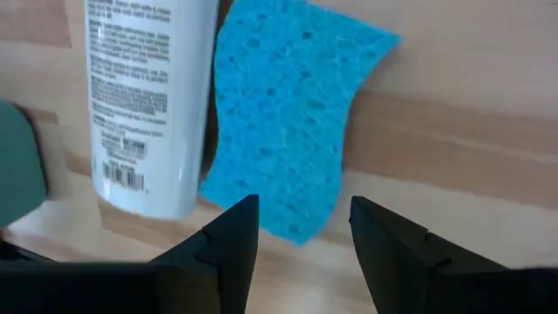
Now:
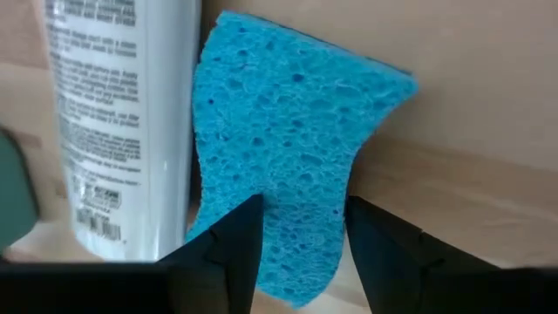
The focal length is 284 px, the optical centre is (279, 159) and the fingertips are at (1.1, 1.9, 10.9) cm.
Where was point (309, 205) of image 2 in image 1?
[312, 145]
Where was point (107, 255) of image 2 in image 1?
[130, 207]
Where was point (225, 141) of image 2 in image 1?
[242, 94]
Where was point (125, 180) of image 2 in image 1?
[151, 132]
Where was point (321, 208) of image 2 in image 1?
[323, 148]
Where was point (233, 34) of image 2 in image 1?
[254, 0]
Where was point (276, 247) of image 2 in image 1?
[283, 187]
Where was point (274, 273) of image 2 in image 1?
[280, 214]
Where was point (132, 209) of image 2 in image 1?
[156, 159]
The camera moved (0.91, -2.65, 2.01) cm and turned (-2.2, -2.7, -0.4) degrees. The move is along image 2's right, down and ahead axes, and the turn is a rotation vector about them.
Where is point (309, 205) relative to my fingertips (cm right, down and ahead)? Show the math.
Match in image 1: (312, 145)
Lens distortion: small
Without the rotation = (312, 145) rotated by (2.2, 2.7, 0.4) degrees = (326, 134)
Shift in y = 134 - 205 = -71 px
Pixels from centre = 134 - 159 = -25 px
Depth = (focal length * move down - pixels from centre * move ahead) / shift = (284 * (-2.65) - (-25) * 2.01) / (-71) = (-752.6 - (-50.25)) / (-71) = -702.35 / (-71) = 9.9 cm
Right of the camera = (x - centre x) * depth / focal length = (309 - 279) * 9.9 / 284 = 1.0 cm
Down from the camera = (y - centre y) * depth / focal length = (205 - 159) * 9.9 / 284 = 1.6 cm
From the fingertips = (right, down, depth) - fingertips = (1.0, 1.6, 9.9) - (1.1, 1.9, 10.9) = (-0.1, -0.3, -1.0) cm
Between the fingers? yes
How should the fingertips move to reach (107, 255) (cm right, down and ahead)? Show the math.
Match in image 1: (130, 207)
Lens distortion: small
Without the rotation = (130, 207) rotated by (2.2, 2.7, 0.4) degrees = (147, 194)
Shift in y = 194 - 255 = -61 px
Pixels from centre = 194 - 159 = 35 px
Depth = (focal length * move down - pixels from centre * move ahead) / shift = (284 * (-2.65) - 35 * 2.01) / (-61) = (-752.6 - 70.35) / (-61) = -822.95 / (-61) = 13.5 cm
Right of the camera = (x - centre x) * depth / focal length = (107 - 279) * 13.5 / 284 = -8.2 cm
Down from the camera = (y - centre y) * depth / focal length = (255 - 159) * 13.5 / 284 = 4.6 cm
From the fingertips = (right, down, depth) - fingertips = (-8.2, 4.6, 13.5) - (1.1, 1.9, 10.9) = (-9.3, 2.7, 2.6) cm
Between the fingers? no
